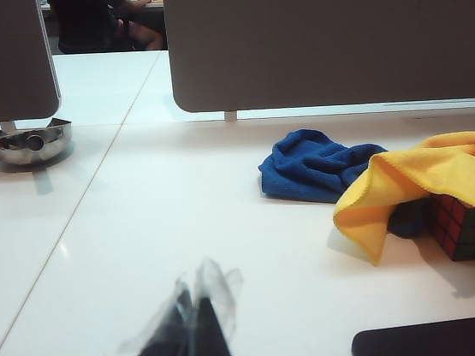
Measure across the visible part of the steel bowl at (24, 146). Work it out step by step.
Physical span ≈ 4.9 cm
Edge pixels: (26, 130), (32, 165)
Span in the image = √((32 − 26)² + (165 − 130)²) = 36 px
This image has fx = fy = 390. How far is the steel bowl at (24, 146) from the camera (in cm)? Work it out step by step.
Distance from the camera = focal length × physical span / span in the image = 390 × 4.9 / 36 = 53.1 cm
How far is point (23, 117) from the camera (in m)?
0.680
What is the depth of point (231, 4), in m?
0.623
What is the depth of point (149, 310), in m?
0.320
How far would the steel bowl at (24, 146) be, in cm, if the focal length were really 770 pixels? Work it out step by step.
Distance from the camera = focal length × physical span / span in the image = 770 × 4.9 / 36 = 104.8 cm
